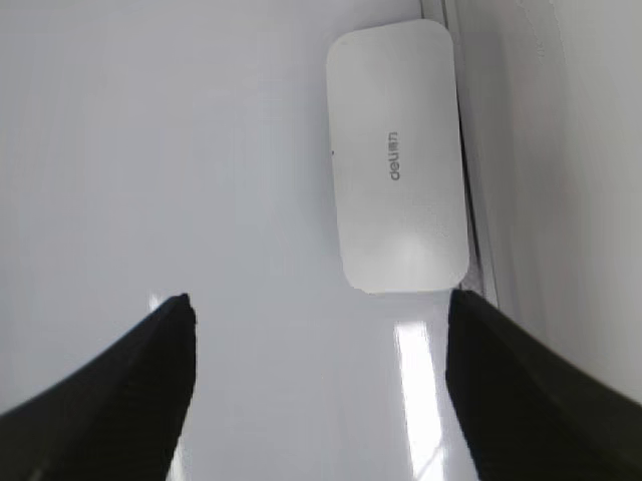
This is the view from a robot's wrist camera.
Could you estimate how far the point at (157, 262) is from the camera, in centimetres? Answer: 31
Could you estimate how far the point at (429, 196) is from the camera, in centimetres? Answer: 24
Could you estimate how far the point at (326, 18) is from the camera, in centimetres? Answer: 28
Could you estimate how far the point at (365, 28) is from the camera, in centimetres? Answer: 28
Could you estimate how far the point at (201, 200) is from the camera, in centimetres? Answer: 30
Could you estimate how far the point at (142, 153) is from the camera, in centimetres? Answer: 31
